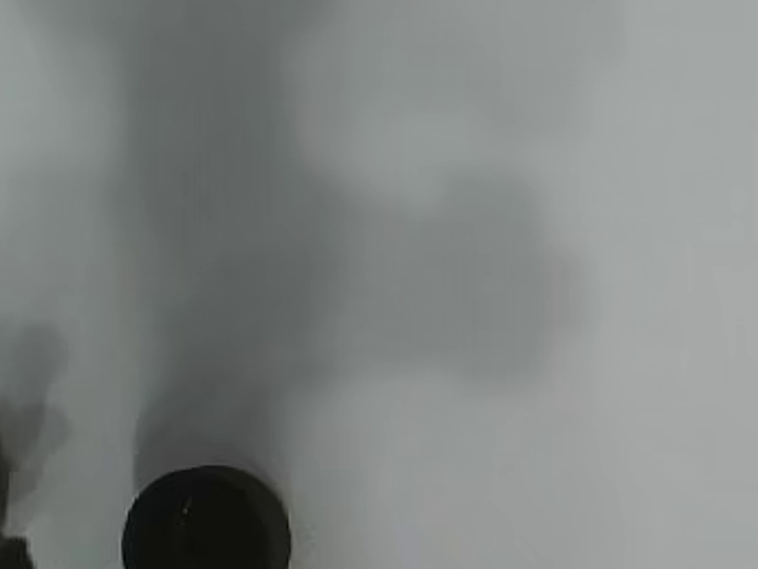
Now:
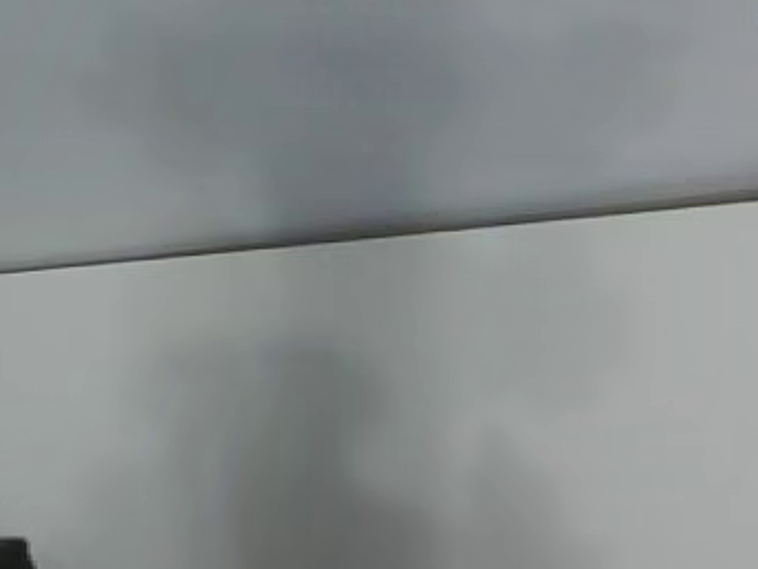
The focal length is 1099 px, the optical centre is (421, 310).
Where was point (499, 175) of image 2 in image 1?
out of view
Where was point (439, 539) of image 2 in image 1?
[390, 25]
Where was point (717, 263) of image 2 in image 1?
out of view
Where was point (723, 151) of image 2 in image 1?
out of view
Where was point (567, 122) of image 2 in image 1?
out of view
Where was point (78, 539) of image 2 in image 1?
out of view
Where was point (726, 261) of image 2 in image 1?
out of view
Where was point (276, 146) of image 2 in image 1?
out of view
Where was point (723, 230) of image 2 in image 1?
out of view
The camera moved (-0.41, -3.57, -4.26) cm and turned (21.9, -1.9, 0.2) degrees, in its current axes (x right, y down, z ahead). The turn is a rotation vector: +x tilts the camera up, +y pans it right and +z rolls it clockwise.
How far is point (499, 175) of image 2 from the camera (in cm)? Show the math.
Match in image 1: out of view, so can't triangulate
Estimated depth ≈ 43.1 cm
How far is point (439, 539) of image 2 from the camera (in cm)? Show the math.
Match in image 1: (390, 25)
Lens distortion: small
Without the rotation = (390, 25) rotated by (-21.9, 1.9, -0.2) degrees = (427, 452)
Disparity in y = 452 − 539 = -87 px
Pixels from centre = 452 − 310 = 142 px
Depth = (focal length × move down − pixels from centre × move ahead) / disparity = (1099 × (-3.57) − 142 × (-4.26)) / (-87) = (-3923.43 − (-604.92)) / (-87) = -3318.51 / (-87) = 38.1 cm
